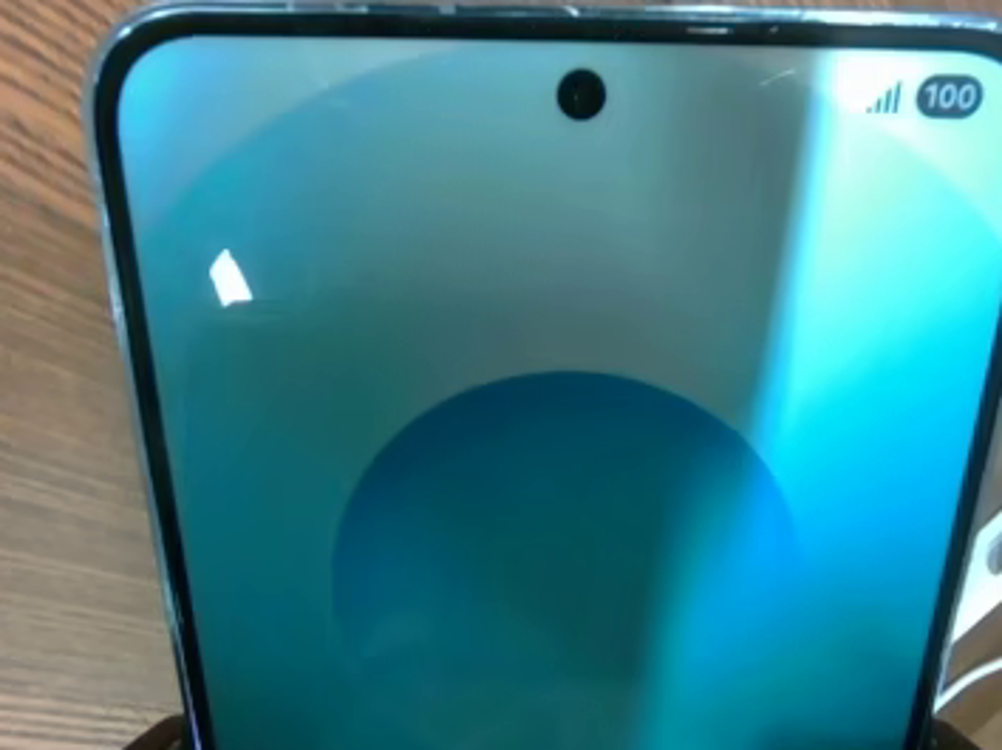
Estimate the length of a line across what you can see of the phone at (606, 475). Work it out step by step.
Actual size ≈ 7.0 cm
Edge pixels: (148, 475), (980, 475)
Size in the image = 980 − 148 = 832 px
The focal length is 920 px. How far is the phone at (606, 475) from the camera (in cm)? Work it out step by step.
Distance from the camera = focal length × actual size / size in the image = 920 × 7.0 / 832 = 7.7 cm
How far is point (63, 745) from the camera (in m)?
0.25
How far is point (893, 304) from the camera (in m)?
0.07
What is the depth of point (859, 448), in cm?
7.6
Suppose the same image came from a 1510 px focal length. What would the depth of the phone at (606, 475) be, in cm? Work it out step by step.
Distance from the camera = focal length × actual size / size in the image = 1510 × 7.0 / 832 = 12.7 cm
